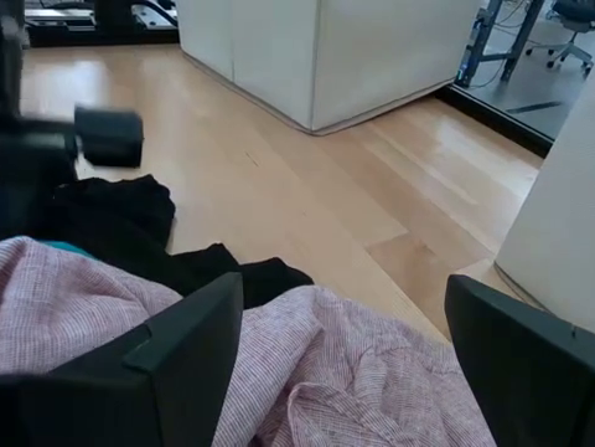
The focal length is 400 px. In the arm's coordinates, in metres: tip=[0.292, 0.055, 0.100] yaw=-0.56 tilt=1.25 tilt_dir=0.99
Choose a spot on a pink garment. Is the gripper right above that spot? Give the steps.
Pink garment: at (325, 361)
Spot straight below the gripper: (329, 416)
Error right in the picture ≈ -0.001 m
Error up in the picture ≈ 0.019 m
Picture right, in the arm's axes = (cos(yaw), sin(yaw)) = (cos(-0.56), sin(-0.56)) = (0.847, -0.531)
Picture up, in the arm's axes = (-sin(yaw), cos(yaw)) = (0.531, 0.847)
Move = error right × picture right + error up × picture up = -0.001 × (0.847, -0.531) + 0.019 × (0.531, 0.847) = (0.009, 0.017) m
Goal = tip + move = (0.292, 0.055) + (0.009, 0.017) = (0.301, 0.072) m
Distance to move = √(0.009² + 0.017²) = 0.019 m
Lined up (within 0.02 m)? 0.019 < 0.02, so yes
